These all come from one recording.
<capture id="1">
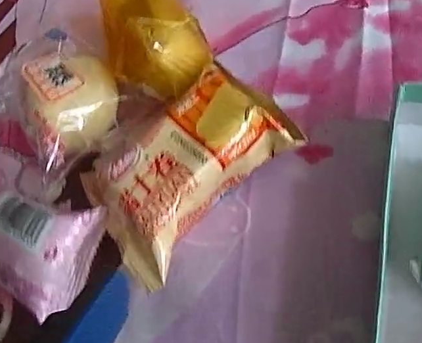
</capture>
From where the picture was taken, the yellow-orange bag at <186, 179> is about 0.161 m away.
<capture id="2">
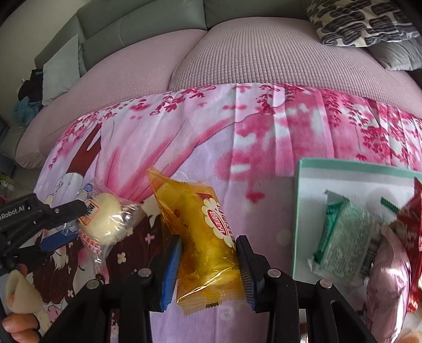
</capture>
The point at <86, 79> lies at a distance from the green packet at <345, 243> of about 0.914 m.
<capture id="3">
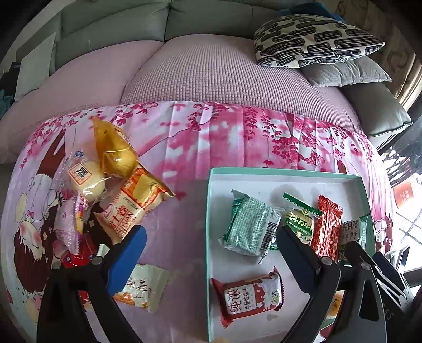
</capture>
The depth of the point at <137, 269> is 0.159 m.
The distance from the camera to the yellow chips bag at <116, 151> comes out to 0.168 m.
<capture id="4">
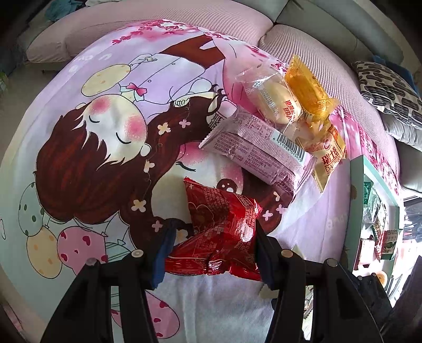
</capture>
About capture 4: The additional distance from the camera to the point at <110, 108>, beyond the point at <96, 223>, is 0.021 m.
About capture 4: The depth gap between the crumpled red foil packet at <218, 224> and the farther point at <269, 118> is 0.074 m.
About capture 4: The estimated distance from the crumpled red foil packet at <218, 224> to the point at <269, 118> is 0.135 m.
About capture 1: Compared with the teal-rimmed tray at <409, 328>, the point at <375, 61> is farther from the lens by 0.062 m.
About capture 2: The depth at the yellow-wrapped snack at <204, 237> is 0.096 m.
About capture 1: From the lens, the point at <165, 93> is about 0.202 m away.
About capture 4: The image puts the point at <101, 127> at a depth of 0.131 m.
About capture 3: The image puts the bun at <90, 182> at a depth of 0.164 m.
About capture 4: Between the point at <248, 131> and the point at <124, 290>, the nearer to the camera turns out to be the point at <124, 290>.
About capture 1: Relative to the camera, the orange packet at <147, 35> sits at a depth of 0.188 m.
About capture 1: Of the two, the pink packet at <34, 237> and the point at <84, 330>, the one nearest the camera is the point at <84, 330>.
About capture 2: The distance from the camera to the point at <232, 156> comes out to 0.182 m.
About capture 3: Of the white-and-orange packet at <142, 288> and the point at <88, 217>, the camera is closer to the white-and-orange packet at <142, 288>.
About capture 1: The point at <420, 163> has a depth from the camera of 0.172 m.
